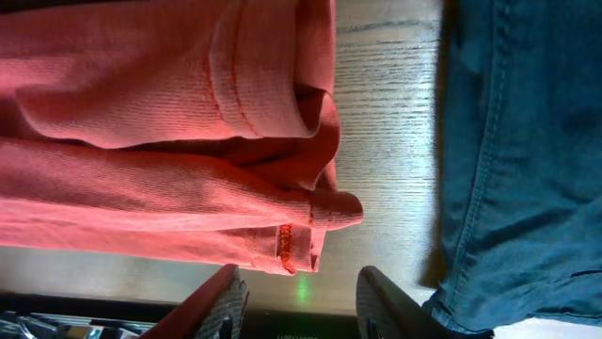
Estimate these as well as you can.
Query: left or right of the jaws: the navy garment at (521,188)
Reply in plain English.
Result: From what I can see, right.
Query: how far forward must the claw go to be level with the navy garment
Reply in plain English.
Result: The navy garment: 10 millimetres.
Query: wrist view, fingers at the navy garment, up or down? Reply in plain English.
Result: Shift up.
